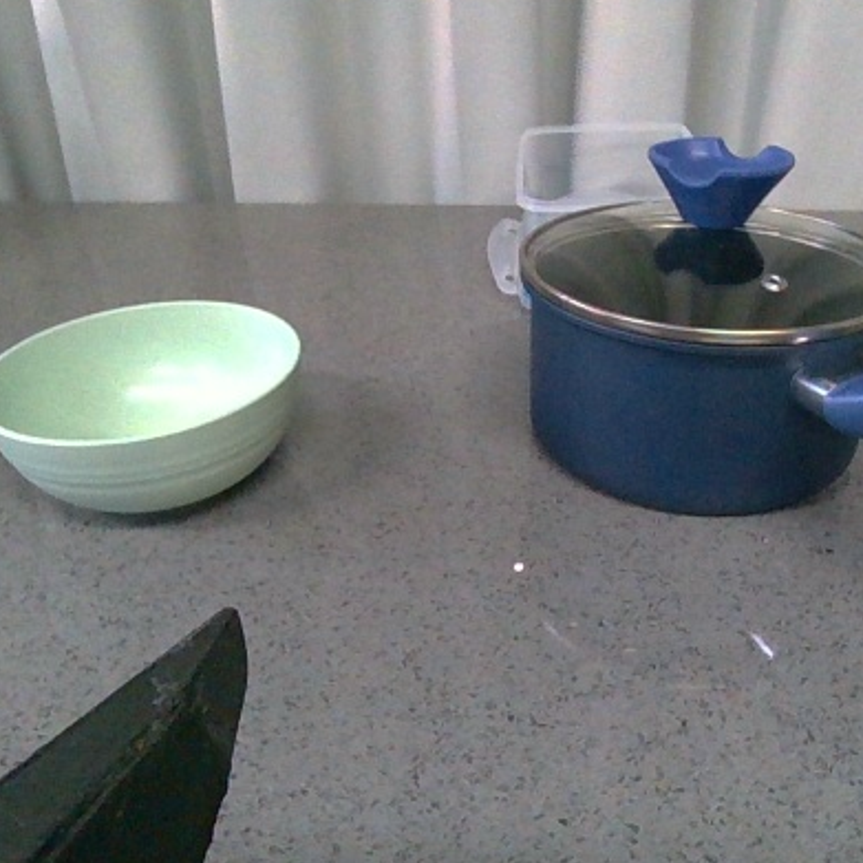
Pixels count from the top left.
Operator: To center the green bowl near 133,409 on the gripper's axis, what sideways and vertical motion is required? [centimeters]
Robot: To line the gripper up with the green bowl near 133,409 in its own frame, it should move 19.8 cm left and 13.5 cm down.
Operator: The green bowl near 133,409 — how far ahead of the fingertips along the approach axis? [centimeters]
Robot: The remaining forward travel before the fingers are even with the green bowl near 133,409 is 30.5 cm.
